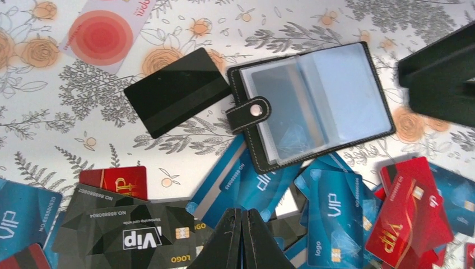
To stop the red card located at (x=122, y=180) from being pushed sideways into the blue VIP card located at (x=28, y=203), which side of the red card located at (x=122, y=180) should a stopper go on, right or left, as the camera sees it? left
If you subtract the horizontal image position of the blue VIP card located at (x=28, y=203) from that of the black card located at (x=187, y=86), measured from the left edge, is the result positive? yes
If the robot must push one through a tight opening, which is the riskier choice, the card holder located at (x=311, y=110) or the black card located at (x=187, y=86)? the card holder
